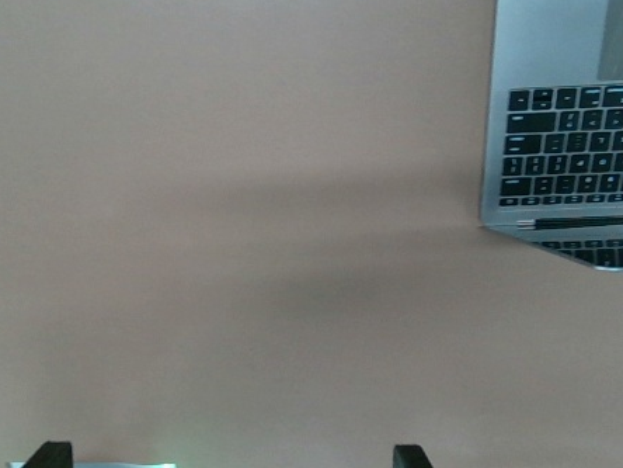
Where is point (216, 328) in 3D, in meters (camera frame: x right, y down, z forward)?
(-0.095, 0.093, 0.533)

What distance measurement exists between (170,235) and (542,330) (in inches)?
14.59

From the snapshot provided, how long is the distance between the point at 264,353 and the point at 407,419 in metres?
0.169

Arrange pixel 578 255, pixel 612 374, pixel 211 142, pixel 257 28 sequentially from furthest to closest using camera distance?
pixel 612 374, pixel 578 255, pixel 211 142, pixel 257 28

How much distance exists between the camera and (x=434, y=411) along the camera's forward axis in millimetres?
573

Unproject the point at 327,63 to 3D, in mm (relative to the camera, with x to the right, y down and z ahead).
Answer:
(12, -139, 453)

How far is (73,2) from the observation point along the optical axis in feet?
1.405

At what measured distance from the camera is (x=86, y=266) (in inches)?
19.92

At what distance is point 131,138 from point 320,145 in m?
0.165

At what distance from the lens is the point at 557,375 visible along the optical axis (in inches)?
22.14

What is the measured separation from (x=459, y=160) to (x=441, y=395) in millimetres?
244

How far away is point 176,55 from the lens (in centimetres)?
44.5

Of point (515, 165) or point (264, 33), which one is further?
point (515, 165)

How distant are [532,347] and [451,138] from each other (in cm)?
22.9

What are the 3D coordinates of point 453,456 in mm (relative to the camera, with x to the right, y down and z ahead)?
(153, 241, 593)

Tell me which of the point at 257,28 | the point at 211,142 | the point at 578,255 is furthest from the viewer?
the point at 578,255

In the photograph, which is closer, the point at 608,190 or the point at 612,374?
the point at 608,190

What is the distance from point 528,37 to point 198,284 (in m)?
0.353

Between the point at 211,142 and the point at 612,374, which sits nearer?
the point at 211,142

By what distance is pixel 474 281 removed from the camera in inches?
20.62

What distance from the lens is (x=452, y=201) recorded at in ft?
1.629

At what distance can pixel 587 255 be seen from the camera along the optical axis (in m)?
0.509

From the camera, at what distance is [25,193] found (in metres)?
0.480
